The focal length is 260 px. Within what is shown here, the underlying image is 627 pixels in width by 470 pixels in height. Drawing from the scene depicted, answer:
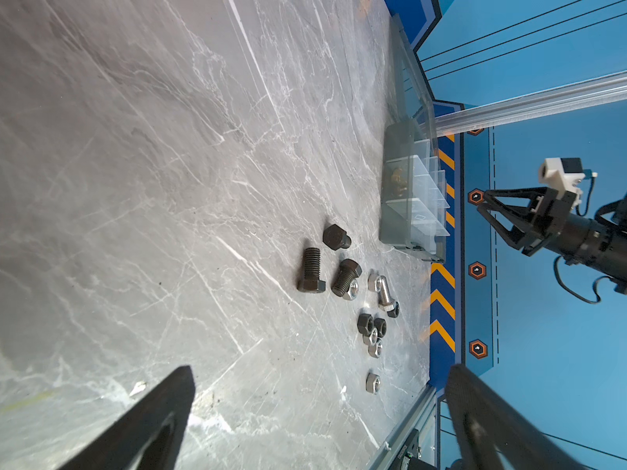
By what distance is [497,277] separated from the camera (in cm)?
69.9

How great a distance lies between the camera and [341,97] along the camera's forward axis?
12.88 inches

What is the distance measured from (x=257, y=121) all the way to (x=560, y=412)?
0.87 meters

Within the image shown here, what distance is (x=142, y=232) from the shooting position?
149 mm

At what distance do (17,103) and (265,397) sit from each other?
0.23 metres

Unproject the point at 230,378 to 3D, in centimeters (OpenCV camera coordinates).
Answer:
(-6.0, 9.8, 19.6)

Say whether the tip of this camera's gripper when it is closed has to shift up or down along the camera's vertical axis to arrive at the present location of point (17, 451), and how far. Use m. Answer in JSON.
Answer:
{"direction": "down", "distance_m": 0.034}

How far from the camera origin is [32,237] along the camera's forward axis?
0.380 feet

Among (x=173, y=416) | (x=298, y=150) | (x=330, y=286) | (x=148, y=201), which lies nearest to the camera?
(x=173, y=416)

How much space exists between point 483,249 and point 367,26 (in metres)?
0.62

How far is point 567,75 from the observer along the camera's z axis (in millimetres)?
588

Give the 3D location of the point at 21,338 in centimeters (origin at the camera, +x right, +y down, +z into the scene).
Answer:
(-12.1, 4.0, 11.4)

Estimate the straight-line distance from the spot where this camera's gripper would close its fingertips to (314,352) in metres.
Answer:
0.20

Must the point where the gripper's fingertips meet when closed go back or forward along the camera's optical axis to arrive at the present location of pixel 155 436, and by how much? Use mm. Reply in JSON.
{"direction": "back", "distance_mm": 20}

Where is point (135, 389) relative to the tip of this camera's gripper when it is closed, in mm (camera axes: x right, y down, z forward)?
(-100, 30, 51)

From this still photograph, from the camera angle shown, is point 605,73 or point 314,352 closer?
point 314,352

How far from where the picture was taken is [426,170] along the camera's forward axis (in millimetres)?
437

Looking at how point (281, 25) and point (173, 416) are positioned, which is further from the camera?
point (281, 25)

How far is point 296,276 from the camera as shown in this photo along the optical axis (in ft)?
0.83

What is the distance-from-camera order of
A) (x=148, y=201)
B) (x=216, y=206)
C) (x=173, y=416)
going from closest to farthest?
(x=173, y=416) → (x=148, y=201) → (x=216, y=206)

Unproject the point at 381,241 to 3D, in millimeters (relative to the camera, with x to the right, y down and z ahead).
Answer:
(111, 10, 426)

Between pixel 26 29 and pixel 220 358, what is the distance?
18.8 centimetres

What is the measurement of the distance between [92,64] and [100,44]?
12 mm

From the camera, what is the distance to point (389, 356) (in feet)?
1.50

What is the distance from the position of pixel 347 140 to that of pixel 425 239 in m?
0.27

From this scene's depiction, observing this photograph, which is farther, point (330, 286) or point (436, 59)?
point (436, 59)

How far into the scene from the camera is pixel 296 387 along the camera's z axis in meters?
0.25
